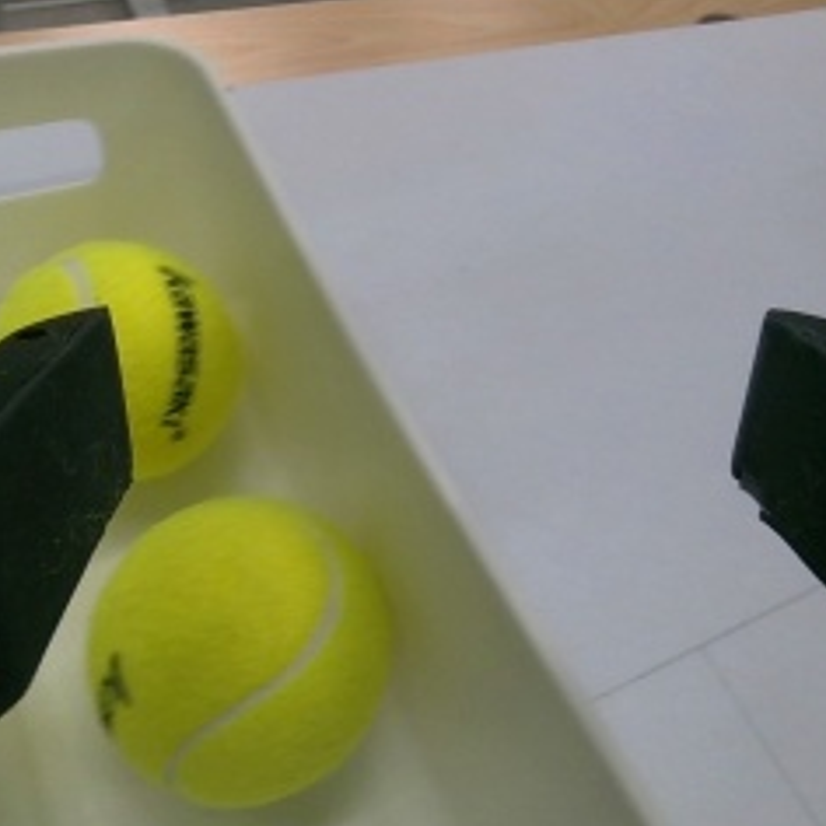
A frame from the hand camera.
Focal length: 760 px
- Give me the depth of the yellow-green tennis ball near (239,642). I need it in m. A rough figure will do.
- Approximately 0.15 m.
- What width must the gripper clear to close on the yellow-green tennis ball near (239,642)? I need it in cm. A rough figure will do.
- Approximately 6 cm.
